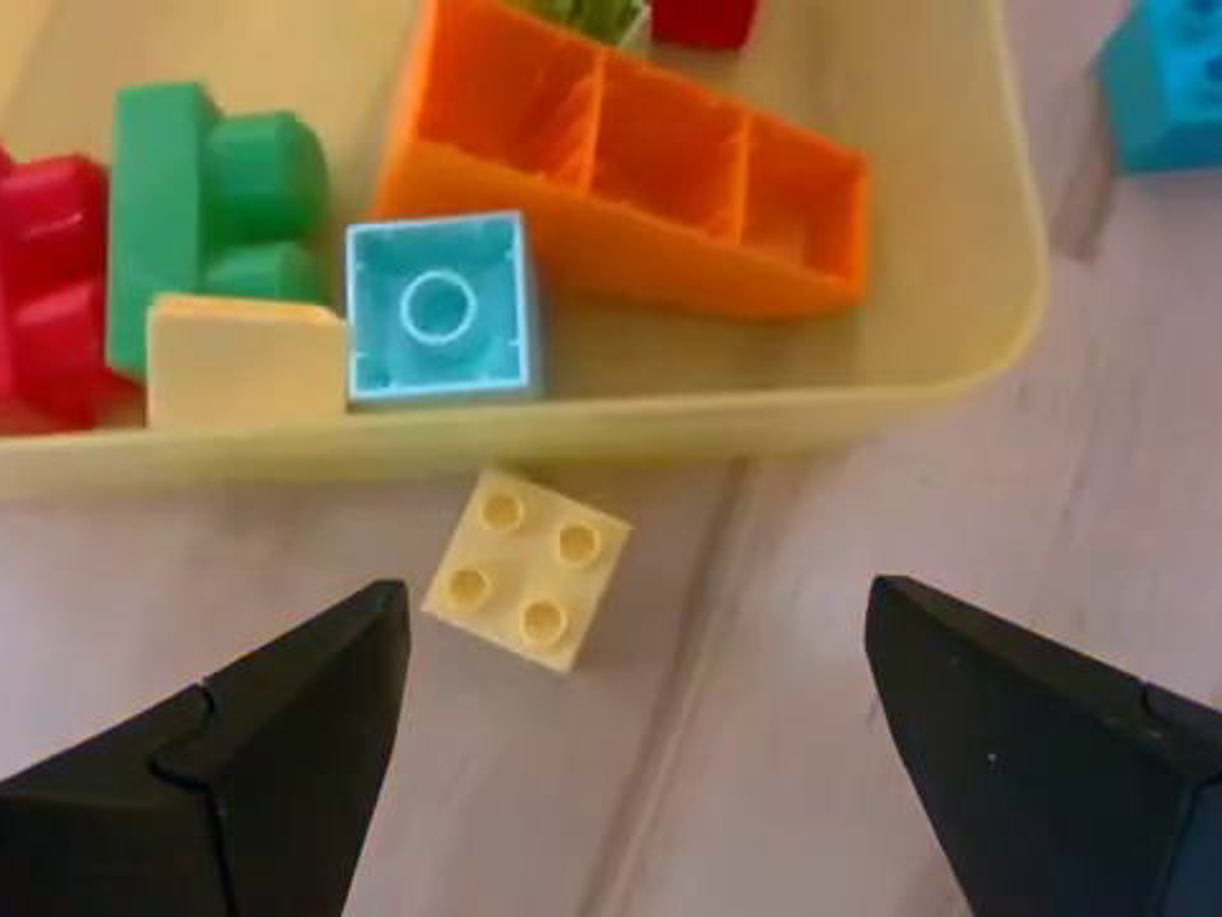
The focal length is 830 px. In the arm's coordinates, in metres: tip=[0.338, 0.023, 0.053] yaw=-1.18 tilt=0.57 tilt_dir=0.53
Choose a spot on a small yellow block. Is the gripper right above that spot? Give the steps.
Small yellow block: at (528, 564)
Where the gripper would land: (644, 624)
Offset right in the image ≈ -0.021 m
Offset up in the image ≈ 0.011 m
Image right, in the arm's axes = (cos(yaw), sin(yaw)) = (cos(-1.18), sin(-1.18)) = (0.381, -0.925)
Image up, in the arm's axes = (-sin(yaw), cos(yaw)) = (0.925, 0.381)
Move = offset right × image right + offset up × image up = -0.021 × (0.381, -0.925) + 0.011 × (0.925, 0.381) = (0.002, 0.024) m
Goal = tip + move = (0.338, 0.023) + (0.002, 0.024) = (0.340, 0.047) m
Distance to move = √(0.002² + 0.024²) = 0.024 m
Lined up (within 0.02 m)? 0.024 ≥ 0.02, so no
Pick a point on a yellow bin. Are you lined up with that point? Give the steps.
Yellow bin: at (884, 72)
Where the gripper would land: (644, 624)
Offset right in the image ≈ 0.060 m
Offset up in the image ≈ 0.128 m
Image right, in the arm's axes = (cos(yaw), sin(yaw)) = (cos(-1.18), sin(-1.18)) = (0.381, -0.925)
Image up, in the arm's axes = (-sin(yaw), cos(yaw)) = (0.925, 0.381)
Move = offset right × image right + offset up × image up = 0.060 × (0.381, -0.925) + 0.128 × (0.925, 0.381) = (0.141, -0.007) m
Goal = tip + move = (0.338, 0.023) + (0.141, -0.007) = (0.479, 0.016) m
Distance to move = √(0.141² + (-0.007)²) = 0.141 m
Lined up (within 0.02 m)? 0.141 ≥ 0.02, so no
